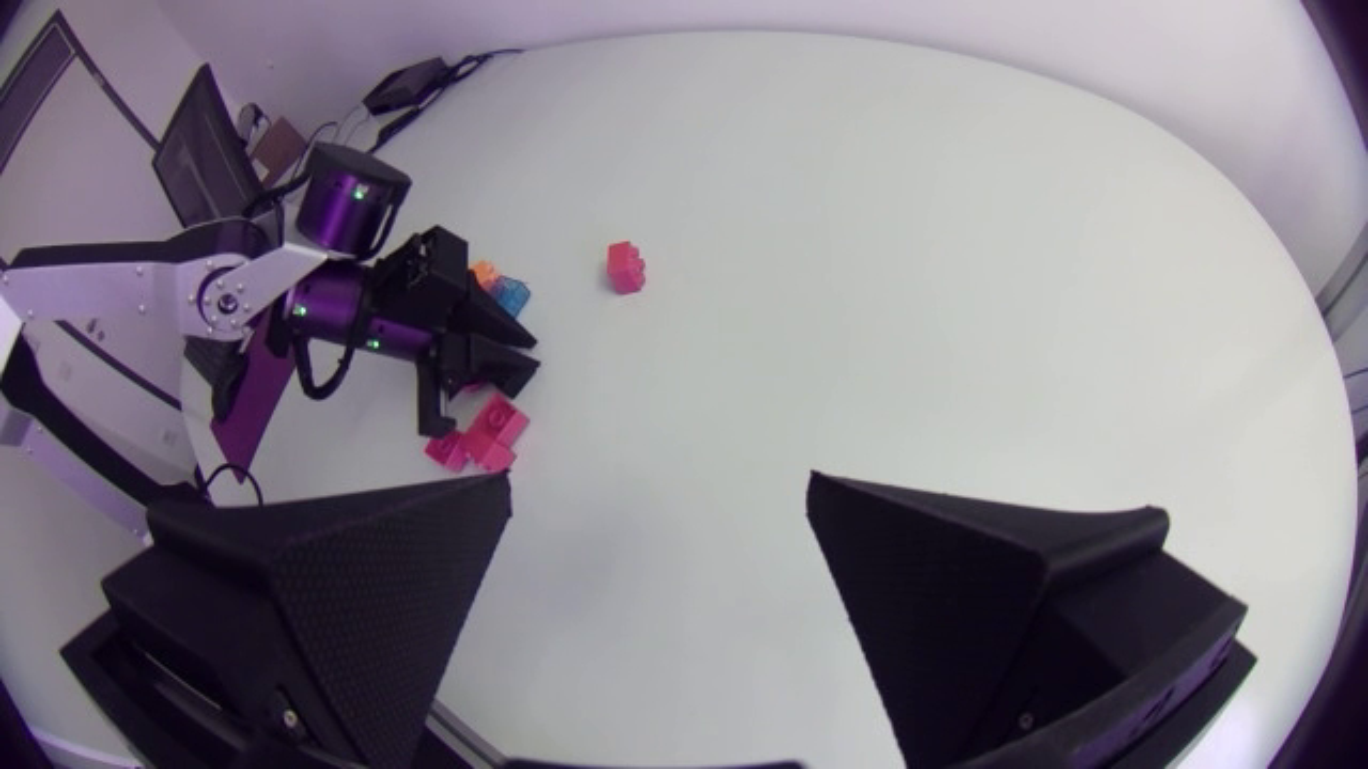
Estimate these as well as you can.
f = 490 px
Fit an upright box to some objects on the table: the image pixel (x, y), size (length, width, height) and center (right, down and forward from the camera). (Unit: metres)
- pink toy block: [625, 265]; [0.031, 0.024, 0.032]; [-0.043, -0.093, 0.393] m

